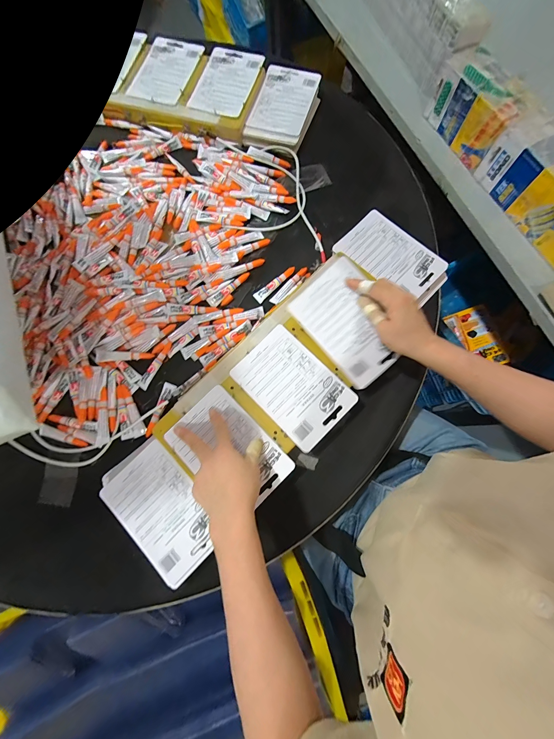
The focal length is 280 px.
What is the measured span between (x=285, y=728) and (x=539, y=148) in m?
0.77

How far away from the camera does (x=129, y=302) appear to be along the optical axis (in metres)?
0.48

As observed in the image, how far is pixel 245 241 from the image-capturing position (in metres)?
0.51

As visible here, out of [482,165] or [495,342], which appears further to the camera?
[495,342]

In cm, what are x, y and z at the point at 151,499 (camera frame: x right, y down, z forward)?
(-17.7, 18.3, 40.0)

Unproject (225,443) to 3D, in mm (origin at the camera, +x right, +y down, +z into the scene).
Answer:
(-65, 93, 359)

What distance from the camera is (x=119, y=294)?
488 millimetres

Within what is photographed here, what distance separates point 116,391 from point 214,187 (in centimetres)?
41.4

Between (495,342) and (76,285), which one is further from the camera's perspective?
(495,342)

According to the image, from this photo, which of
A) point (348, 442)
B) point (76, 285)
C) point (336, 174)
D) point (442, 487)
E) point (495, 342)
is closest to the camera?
point (442, 487)

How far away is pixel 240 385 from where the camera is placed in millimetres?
422

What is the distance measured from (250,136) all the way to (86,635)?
0.91m

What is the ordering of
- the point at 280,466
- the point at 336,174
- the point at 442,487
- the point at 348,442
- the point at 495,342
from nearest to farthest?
the point at 442,487 < the point at 280,466 < the point at 348,442 < the point at 336,174 < the point at 495,342

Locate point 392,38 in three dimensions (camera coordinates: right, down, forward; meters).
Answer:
(0.249, -0.712, 0.611)

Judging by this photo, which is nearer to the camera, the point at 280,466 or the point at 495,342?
the point at 280,466

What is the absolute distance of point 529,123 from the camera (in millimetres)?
450

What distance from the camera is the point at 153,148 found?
57.5 centimetres

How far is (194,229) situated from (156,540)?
0.50m

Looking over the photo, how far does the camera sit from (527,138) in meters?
0.44

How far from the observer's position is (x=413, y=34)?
1.817 ft

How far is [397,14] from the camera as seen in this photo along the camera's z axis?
0.58 m

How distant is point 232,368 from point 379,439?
25.0 centimetres

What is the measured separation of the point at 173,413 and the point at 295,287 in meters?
0.28
